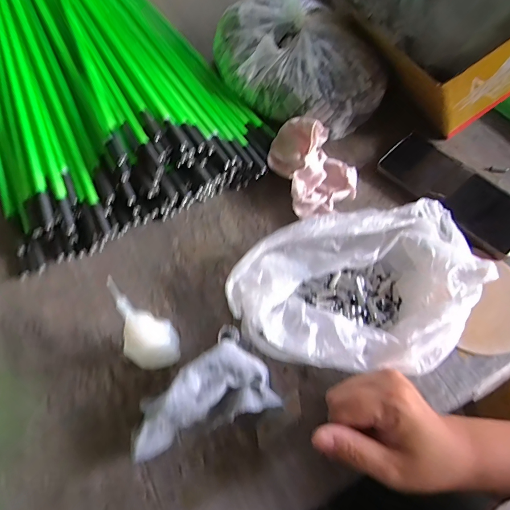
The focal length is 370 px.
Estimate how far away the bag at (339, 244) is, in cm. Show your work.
Opposite edges: (233, 317), (498, 272)
Real size ≈ 23.4 cm
Apparent size = √((498 − 233)² + (317 − 272)²) = 269 px
Depth = focal length × real size ÷ apparent size = 370 × 23.4 ÷ 269 = 32.2 cm
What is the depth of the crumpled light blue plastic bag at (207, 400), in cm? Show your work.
Opposite edges: (131, 454), (278, 395)
Real size ≈ 12.1 cm
Apparent size = √((278 − 131)² + (454 − 395)²) = 158 px
Depth = focal length × real size ÷ apparent size = 370 × 12.1 ÷ 158 = 28.3 cm
